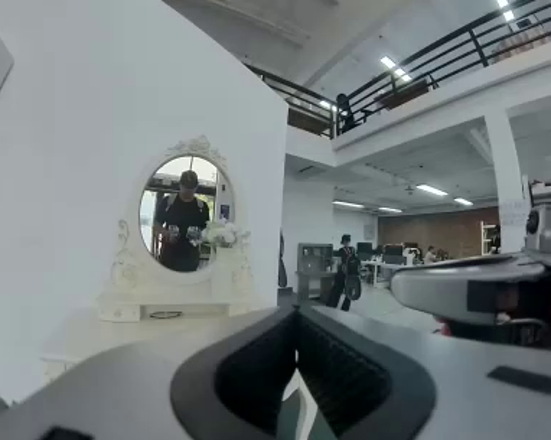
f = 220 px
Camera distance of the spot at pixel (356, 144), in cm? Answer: 281.7 centimeters
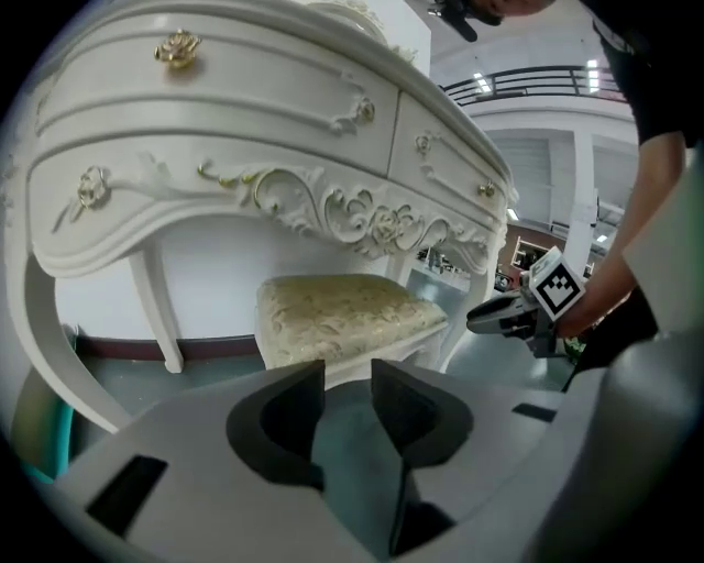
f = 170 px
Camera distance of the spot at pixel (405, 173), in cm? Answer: 15.5 centimeters
